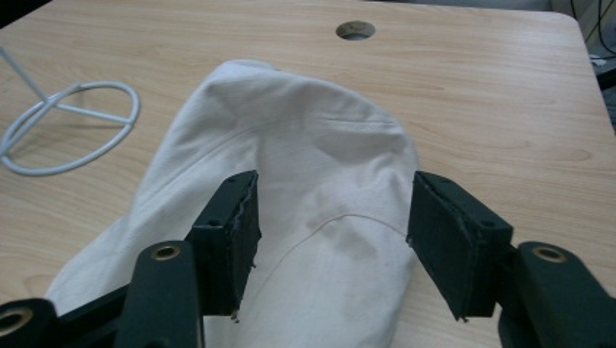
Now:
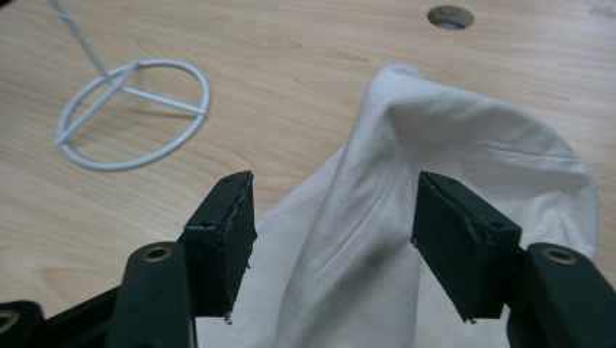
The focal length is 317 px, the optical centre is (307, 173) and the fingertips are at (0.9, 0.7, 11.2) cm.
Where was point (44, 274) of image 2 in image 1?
out of view
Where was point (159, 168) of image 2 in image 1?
[86, 170]
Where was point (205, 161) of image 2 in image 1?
[128, 161]
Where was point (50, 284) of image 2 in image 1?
out of view
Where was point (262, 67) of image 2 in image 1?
[188, 82]
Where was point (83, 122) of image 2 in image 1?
[20, 136]
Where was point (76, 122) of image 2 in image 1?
[14, 137]
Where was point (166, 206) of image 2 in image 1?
[88, 200]
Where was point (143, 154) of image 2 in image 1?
[73, 159]
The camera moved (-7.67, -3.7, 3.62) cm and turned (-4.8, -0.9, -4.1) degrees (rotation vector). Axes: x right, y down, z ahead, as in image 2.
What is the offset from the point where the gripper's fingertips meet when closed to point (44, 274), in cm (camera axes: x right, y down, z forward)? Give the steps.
In image 1: out of view, so can't triangulate
Estimated depth ≈ 20.7 cm
Right of the camera ≈ -17.4 cm
Down from the camera ≈ 6.7 cm
From the fingertips = (right, down, depth) - fingertips = (-17.4, 6.7, 20.7) - (0.9, 0.7, 11.2) = (-18.3, 6.0, 9.5) cm
Between the fingers? no
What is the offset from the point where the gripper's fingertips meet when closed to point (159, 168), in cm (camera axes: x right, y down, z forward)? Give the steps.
In image 1: (86, 170)
Lens distortion: small
With the camera's turn undone = (86, 170) rotated by (4.8, 0.9, 4.1) degrees = (94, 128)
Parallax in x = 94 - 159 = -65 px
Pixels from centre = 94 - 307 = -213 px
Depth = (focal length * move right - pixels from centre * move ahead) / parallax = (317 * (-7.67) - (-213) * 3.62) / (-65) = (-2431.39 - (-771.06)) / (-65) = -1660.33 / (-65) = 25.5 cm
Right of the camera = (x - centre x) * depth / focal length = (159 - 307) * 25.5 / 317 = -11.9 cm
Down from the camera = (y - centre y) * depth / focal length = (168 - 173) * 25.5 / 317 = -0.4 cm
From the fingertips = (right, down, depth) - fingertips = (-11.9, -0.4, 25.5) - (0.9, 0.7, 11.2) = (-12.8, -1.1, 14.3) cm
Between the fingers? no
